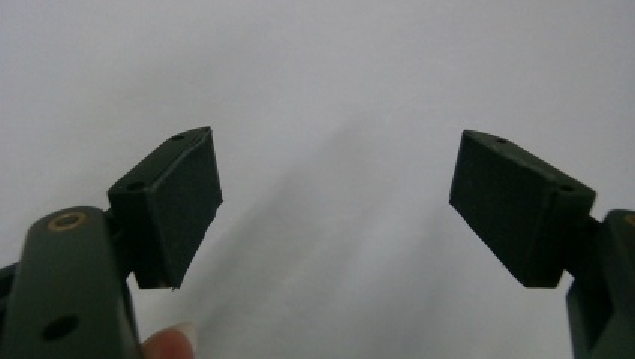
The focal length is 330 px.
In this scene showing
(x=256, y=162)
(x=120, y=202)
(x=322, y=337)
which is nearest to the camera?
(x=120, y=202)

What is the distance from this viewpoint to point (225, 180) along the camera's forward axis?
0.142 metres

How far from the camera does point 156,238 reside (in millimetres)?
72

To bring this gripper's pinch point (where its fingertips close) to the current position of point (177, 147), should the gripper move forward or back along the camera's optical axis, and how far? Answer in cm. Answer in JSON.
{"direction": "back", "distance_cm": 2.1}

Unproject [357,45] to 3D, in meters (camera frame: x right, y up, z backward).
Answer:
(0.021, 0.072, -0.175)

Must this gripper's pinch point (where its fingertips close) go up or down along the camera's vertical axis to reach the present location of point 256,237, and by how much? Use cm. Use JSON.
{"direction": "down", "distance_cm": 2.9}

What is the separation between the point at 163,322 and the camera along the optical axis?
0.399 feet

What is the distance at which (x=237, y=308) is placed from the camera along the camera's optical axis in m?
0.126

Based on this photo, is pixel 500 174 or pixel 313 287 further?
pixel 313 287

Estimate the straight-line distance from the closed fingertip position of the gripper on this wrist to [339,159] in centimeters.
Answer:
4.5

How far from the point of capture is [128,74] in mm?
153

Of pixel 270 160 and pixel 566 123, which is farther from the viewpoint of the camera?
pixel 566 123

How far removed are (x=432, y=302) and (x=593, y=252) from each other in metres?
0.077

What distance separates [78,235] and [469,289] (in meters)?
0.141

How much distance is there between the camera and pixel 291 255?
0.444 feet

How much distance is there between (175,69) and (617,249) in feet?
0.562

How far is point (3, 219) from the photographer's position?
0.415ft

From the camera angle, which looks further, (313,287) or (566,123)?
(566,123)

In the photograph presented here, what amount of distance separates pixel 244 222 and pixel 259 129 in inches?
1.74

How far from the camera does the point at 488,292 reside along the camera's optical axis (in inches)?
5.54

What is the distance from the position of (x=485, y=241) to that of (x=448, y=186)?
65mm

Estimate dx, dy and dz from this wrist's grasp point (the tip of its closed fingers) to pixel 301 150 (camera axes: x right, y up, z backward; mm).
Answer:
(-12, 9, -44)

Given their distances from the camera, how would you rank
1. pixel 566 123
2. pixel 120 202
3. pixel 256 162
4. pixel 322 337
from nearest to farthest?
1. pixel 120 202
2. pixel 322 337
3. pixel 256 162
4. pixel 566 123

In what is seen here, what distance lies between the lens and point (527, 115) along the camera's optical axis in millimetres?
175

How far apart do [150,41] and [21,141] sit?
7.2 centimetres

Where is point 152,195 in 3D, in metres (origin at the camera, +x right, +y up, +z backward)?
(-0.035, -0.003, -0.069)

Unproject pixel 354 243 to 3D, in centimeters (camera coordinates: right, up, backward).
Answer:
(1.6, -2.7, -14.0)
